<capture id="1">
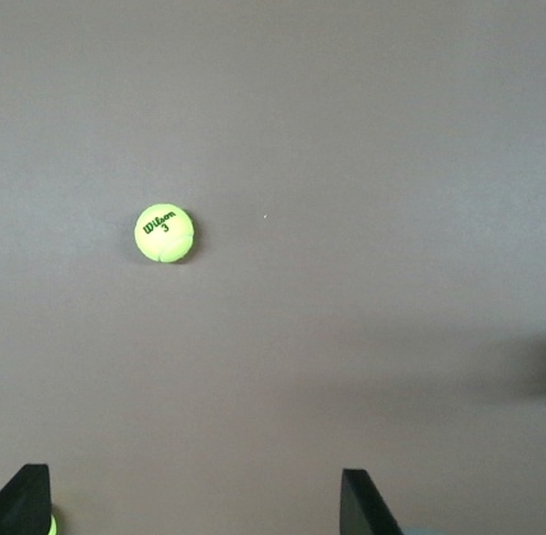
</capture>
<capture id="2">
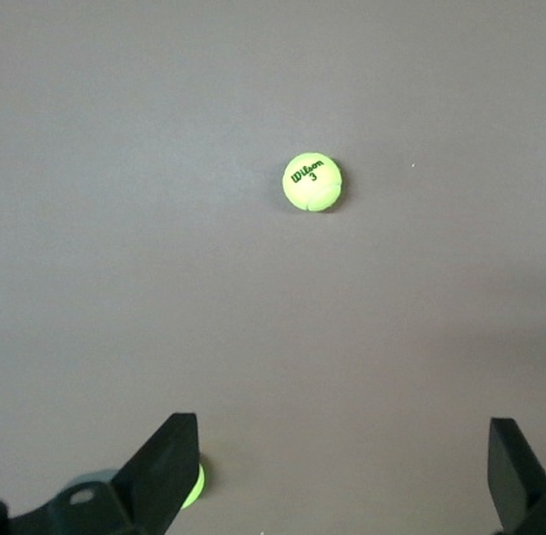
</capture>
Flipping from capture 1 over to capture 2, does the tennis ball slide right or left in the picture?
right
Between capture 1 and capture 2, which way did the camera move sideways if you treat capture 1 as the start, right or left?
left
